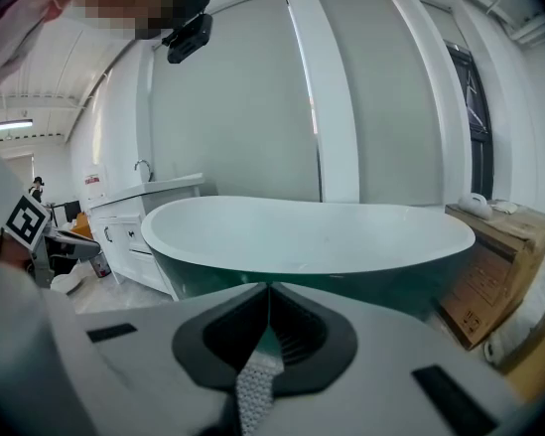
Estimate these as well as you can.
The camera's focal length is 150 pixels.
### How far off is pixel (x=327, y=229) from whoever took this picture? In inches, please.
It's roughly 32.9 in from the lens.

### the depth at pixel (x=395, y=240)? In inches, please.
27.2 in, roughly.

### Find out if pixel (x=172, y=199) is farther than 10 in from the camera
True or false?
true

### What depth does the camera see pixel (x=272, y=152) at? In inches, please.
39.4 in or so.

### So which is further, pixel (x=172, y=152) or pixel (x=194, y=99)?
Pixel (x=172, y=152), it's more distant.

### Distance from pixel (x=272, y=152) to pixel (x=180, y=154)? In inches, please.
33.1 in or so.

